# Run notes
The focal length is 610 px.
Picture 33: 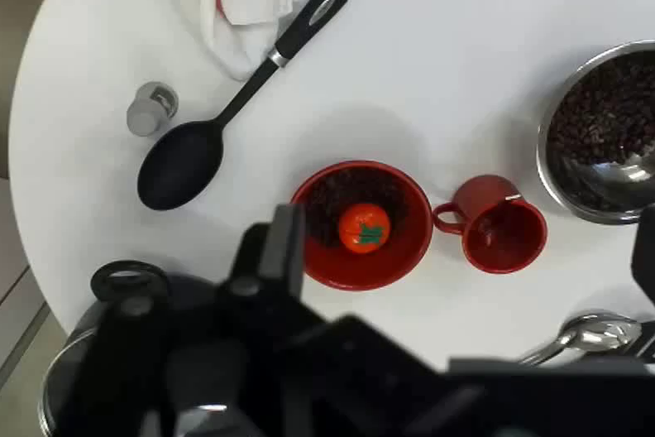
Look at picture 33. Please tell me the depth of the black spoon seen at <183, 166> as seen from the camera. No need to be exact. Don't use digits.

sixty-six centimetres

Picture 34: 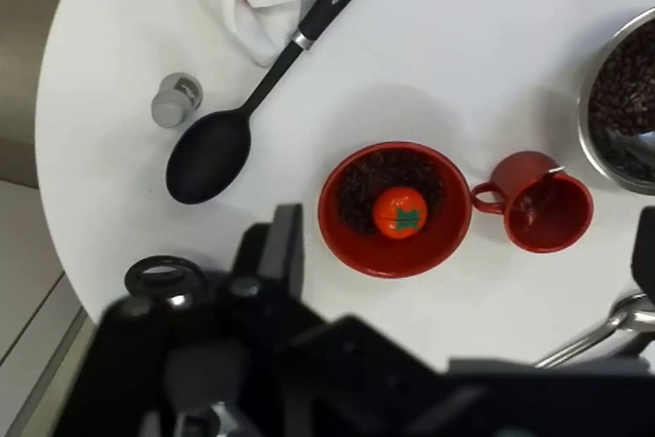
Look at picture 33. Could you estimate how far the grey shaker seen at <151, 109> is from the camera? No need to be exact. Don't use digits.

sixty-one centimetres

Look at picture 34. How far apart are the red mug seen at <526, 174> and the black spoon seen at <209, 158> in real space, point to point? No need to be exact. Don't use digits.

thirty-four centimetres

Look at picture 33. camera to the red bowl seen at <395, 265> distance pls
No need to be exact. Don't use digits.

seventy centimetres

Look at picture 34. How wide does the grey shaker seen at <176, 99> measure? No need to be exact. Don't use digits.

four centimetres

